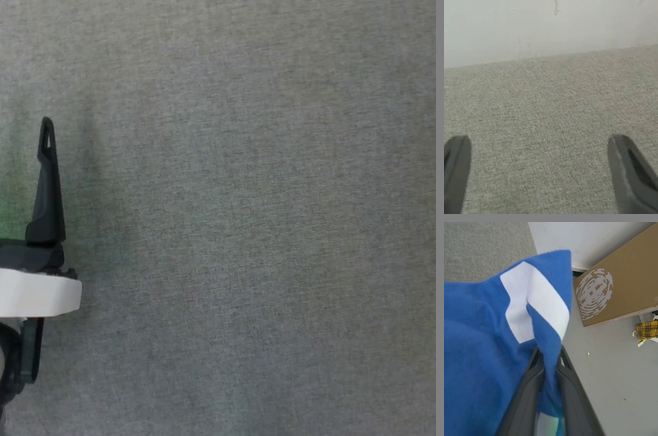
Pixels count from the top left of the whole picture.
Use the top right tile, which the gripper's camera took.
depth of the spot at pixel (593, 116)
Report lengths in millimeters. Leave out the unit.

210

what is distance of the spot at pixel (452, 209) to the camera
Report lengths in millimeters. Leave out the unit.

84

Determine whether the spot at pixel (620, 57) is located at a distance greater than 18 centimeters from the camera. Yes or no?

Yes.

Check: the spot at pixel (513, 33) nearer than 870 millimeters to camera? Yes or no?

Yes.

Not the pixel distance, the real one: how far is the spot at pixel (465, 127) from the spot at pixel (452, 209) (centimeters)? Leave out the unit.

12.4

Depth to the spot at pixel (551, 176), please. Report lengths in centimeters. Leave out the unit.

16.9

